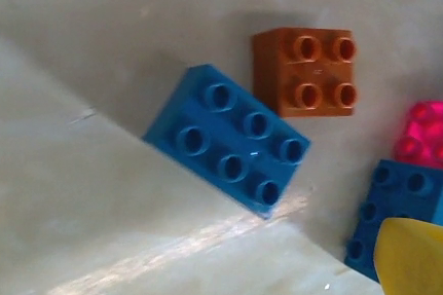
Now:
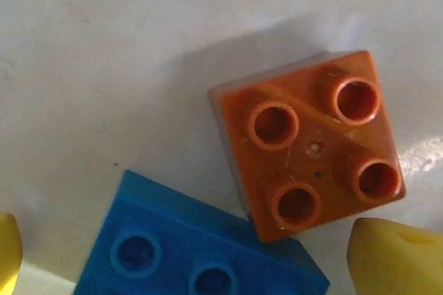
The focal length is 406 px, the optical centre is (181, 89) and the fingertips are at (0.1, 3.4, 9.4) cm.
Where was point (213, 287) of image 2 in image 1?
[255, 128]
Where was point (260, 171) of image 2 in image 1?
[289, 75]
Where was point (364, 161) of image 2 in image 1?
[344, 81]
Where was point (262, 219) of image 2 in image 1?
[284, 102]
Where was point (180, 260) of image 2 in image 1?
[241, 108]
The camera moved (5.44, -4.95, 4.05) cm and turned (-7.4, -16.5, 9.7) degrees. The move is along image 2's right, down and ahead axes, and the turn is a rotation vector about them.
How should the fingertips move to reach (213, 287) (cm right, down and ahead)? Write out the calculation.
Same point in image 1: (255, 128)
Lens distortion: small
Without the rotation = (255, 128) rotated by (7.4, 16.5, -9.7) degrees = (387, 52)
Shift in y = 52 - 287 = -235 px
Pixels from centre = 52 - 89 = -37 px
Depth = (focal length × move down - pixels from centre × move ahead) / shift = (406 × (-4.95) - (-37) × 4.05) / (-235) = (-2009.7 - (-149.85)) / (-235) = -1859.85 / (-235) = 7.9 cm
Right of the camera = (x - centre x) × depth / focal length = (213 - 181) × 7.9 / 406 = 0.6 cm
Down from the camera = (y - centre y) × depth / focal length = (287 - 89) × 7.9 / 406 = 3.9 cm
From the fingertips = (right, down, depth) - fingertips = (0.6, 3.9, 7.9) - (0.1, 3.4, 9.4) = (0.5, 0.5, -1.5) cm
Between the fingers? yes
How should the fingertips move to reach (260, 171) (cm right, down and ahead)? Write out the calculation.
Same point in image 1: (289, 75)
Lens distortion: small
Without the rotation = (289, 75) rotated by (7.4, 16.5, -9.7) degrees = (422, -15)
Shift in y = -15 - 171 = -186 px
Pixels from centre = -15 - 89 = -104 px
Depth = (focal length × move down - pixels from centre × move ahead) / shift = (406 × (-4.95) - (-104) × 4.05) / (-186) = (-2009.7 - (-421.2)) / (-186) = -1588.5 / (-186) = 8.5 cm
Right of the camera = (x - centre x) × depth / focal length = (260 - 181) × 8.5 / 406 = 1.7 cm
Down from the camera = (y - centre y) × depth / focal length = (171 - 89) × 8.5 / 406 = 1.7 cm
From the fingertips = (right, down, depth) - fingertips = (1.7, 1.7, 8.5) - (0.1, 3.4, 9.4) = (1.6, -1.7, -0.9) cm
Between the fingers? no
